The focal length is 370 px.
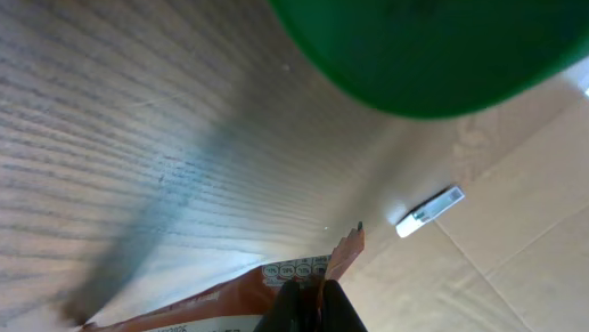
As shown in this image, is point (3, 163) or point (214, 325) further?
point (214, 325)

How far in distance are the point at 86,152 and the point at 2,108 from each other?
0.024m

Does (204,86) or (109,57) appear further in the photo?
(204,86)

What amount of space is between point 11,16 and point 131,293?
164 mm

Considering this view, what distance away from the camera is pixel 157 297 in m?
0.223

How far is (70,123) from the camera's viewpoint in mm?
91

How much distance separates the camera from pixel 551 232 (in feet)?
2.424

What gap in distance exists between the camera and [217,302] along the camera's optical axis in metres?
0.120

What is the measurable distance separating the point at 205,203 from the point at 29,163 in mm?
78

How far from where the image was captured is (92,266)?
0.494ft

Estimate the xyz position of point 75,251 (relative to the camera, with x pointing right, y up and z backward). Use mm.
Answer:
(-79, -31, -136)

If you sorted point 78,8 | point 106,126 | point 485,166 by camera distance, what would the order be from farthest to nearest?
point 485,166 > point 106,126 > point 78,8

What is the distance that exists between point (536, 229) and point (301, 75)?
815mm

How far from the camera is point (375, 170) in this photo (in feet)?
0.918

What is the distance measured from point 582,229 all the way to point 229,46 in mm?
882

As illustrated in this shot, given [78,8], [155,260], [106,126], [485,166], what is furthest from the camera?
[485,166]

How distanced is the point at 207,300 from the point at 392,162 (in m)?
0.204

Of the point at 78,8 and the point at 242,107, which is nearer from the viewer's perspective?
the point at 78,8

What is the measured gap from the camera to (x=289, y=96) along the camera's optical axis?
13.6 cm

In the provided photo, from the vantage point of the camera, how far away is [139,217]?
0.464 feet

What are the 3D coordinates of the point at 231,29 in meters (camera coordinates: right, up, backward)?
(-0.016, 0.035, -0.096)

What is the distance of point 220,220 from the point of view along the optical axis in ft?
0.617

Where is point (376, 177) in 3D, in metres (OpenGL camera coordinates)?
(0.067, -0.009, -0.297)
